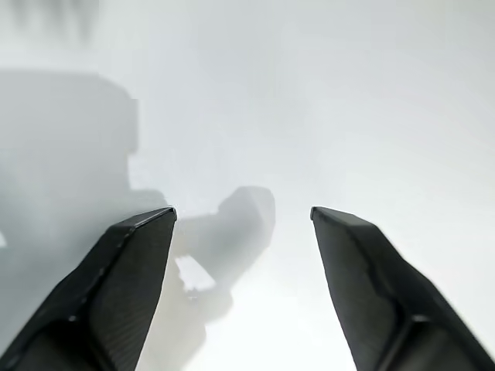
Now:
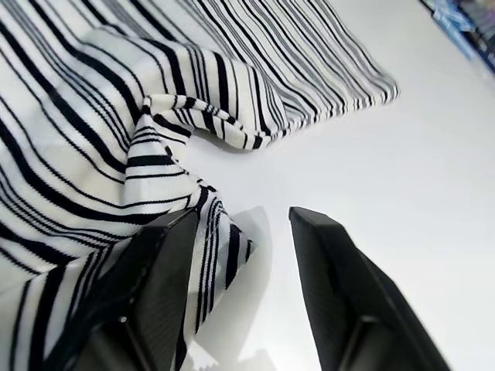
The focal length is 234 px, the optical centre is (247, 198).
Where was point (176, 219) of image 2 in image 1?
on the gripper
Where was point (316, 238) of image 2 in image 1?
on the gripper
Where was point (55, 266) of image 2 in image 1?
moved
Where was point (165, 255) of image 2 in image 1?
on the gripper
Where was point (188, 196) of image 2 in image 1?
moved
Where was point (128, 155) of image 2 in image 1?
out of view
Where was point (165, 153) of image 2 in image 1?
out of view
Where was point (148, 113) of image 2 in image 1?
out of view
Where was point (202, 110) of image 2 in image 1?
out of view
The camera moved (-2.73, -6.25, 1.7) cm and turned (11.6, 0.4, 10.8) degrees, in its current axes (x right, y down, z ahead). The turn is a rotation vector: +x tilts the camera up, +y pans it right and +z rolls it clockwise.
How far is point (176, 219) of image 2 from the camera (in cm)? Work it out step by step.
In image 1: it moves with the camera, so can't triangulate
Depth ≈ 7.8 cm
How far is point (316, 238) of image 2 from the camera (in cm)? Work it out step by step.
In image 1: it moves with the camera, so can't triangulate
Depth ≈ 7.1 cm
